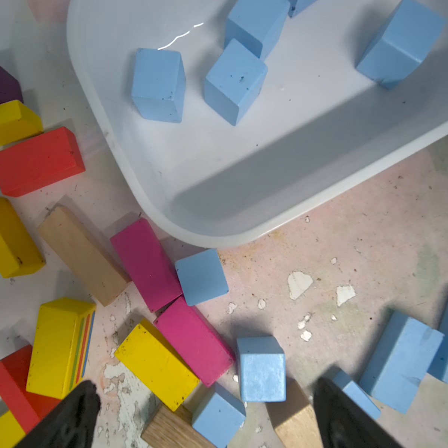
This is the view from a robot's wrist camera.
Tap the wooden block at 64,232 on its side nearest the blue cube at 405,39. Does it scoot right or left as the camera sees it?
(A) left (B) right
A
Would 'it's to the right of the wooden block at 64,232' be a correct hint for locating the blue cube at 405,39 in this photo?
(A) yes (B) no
A
